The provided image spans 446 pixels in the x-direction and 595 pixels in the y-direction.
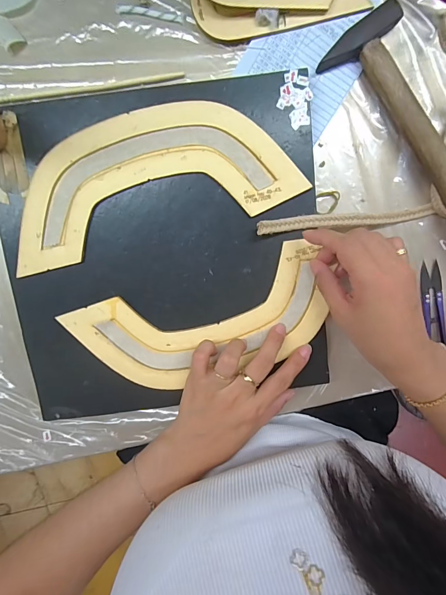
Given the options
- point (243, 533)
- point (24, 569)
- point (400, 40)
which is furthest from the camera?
point (400, 40)

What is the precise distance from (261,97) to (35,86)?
0.715 ft

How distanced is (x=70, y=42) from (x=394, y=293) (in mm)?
370

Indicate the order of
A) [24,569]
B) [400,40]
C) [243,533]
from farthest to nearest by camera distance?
[400,40] → [24,569] → [243,533]

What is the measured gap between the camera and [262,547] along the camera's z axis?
0.191 metres

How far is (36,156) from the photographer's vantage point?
30.2 centimetres

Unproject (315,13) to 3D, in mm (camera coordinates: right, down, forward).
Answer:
(84, -257, 296)

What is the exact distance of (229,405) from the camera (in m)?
0.287

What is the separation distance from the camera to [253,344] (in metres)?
0.326

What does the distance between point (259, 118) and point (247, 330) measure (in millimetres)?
197

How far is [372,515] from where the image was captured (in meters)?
0.186

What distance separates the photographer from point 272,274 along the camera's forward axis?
12.44 inches

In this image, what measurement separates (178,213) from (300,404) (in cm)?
24.4

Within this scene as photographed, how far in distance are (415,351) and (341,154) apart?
19.8 cm

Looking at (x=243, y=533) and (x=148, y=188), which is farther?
(x=148, y=188)

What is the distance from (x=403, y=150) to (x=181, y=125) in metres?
0.217

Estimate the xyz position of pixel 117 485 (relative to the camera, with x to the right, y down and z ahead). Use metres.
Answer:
(-0.095, 0.168, 0.292)

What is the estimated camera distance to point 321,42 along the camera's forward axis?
0.304 metres

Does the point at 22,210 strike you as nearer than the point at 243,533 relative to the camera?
No

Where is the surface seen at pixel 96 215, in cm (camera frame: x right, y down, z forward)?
(-12.1, -7.9, 31.1)

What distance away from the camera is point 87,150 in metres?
0.299

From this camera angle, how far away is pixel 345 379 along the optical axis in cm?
38.5

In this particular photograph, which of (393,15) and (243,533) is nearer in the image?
(243,533)
